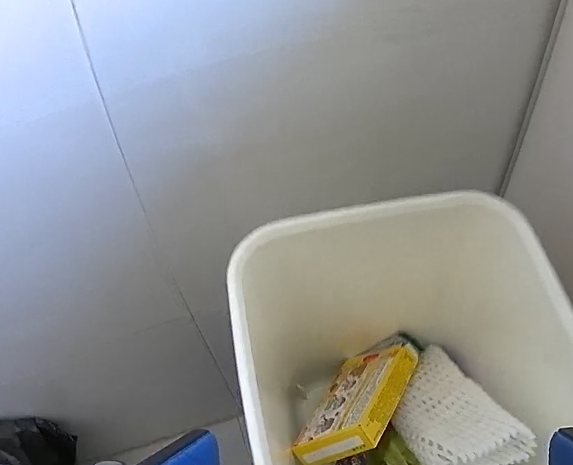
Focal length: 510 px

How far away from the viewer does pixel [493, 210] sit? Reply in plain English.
The range from the camera to pixel [493, 210] is 34.1 centimetres.
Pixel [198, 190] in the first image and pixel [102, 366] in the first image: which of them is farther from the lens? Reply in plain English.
Of the two, pixel [198, 190] in the first image and pixel [102, 366] in the first image, the farther is pixel [102, 366] in the first image.
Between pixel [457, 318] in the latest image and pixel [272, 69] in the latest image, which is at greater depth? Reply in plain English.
Measured from the camera, the farther of pixel [457, 318] in the latest image and pixel [272, 69] in the latest image is pixel [457, 318] in the latest image.
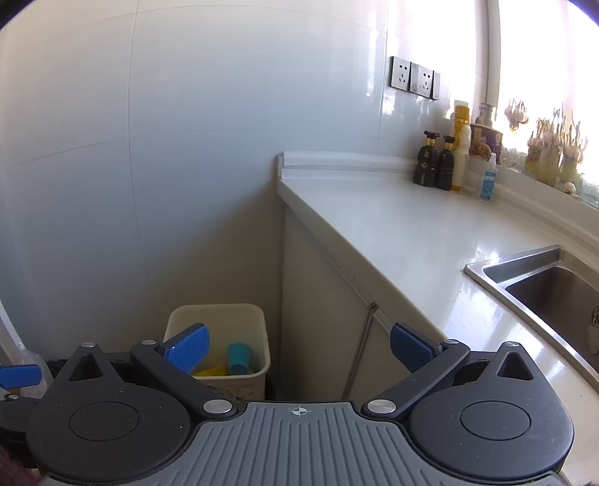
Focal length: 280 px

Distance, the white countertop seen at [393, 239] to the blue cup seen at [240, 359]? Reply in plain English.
From the white countertop seen at [393, 239] to the blue cup seen at [240, 359] it is 44.1 centimetres.
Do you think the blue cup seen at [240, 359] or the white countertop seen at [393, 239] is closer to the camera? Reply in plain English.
Looking at the blue cup seen at [240, 359] and the white countertop seen at [393, 239], what sits nearer the lens is the white countertop.
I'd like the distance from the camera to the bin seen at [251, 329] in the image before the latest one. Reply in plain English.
The camera sees the bin seen at [251, 329] in the image before the latest one at a depth of 35.7 centimetres.
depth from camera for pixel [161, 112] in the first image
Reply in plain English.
Pixel [161, 112] in the first image appears at a camera distance of 33.3 centimetres.
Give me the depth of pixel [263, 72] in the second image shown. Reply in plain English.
Pixel [263, 72] in the second image shown is at a depth of 48.9 centimetres.
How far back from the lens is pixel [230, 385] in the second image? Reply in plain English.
Measured from the camera, pixel [230, 385] in the second image is 46.5 centimetres away.
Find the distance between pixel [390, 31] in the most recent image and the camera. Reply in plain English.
The camera sees pixel [390, 31] in the most recent image at a depth of 50.0 centimetres.
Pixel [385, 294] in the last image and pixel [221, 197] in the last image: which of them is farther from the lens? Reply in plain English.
Between pixel [385, 294] in the last image and pixel [221, 197] in the last image, the one lying at greater depth is pixel [221, 197] in the last image.
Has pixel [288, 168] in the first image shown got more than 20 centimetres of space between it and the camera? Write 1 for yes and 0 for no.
1
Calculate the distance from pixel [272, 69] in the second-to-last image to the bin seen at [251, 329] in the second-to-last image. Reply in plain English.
The bin seen at [251, 329] in the second-to-last image lies at a distance from pixel [272, 69] in the second-to-last image of about 18.0 centimetres.
